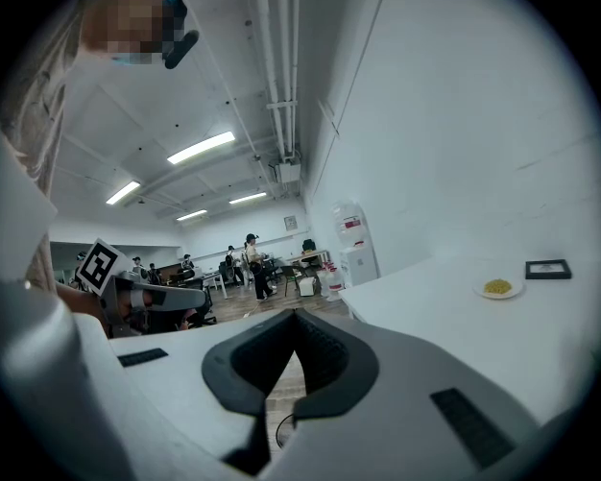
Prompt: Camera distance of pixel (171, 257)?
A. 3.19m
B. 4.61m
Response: B.

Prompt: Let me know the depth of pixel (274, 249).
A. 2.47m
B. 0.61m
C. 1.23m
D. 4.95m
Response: D.

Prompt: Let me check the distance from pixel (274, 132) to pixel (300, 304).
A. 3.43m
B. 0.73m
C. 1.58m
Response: A.

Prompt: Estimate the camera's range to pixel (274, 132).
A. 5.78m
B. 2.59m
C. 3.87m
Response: B.

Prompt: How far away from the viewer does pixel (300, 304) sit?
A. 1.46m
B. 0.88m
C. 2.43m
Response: C.

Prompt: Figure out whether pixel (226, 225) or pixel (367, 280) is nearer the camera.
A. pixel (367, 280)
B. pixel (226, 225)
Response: A.

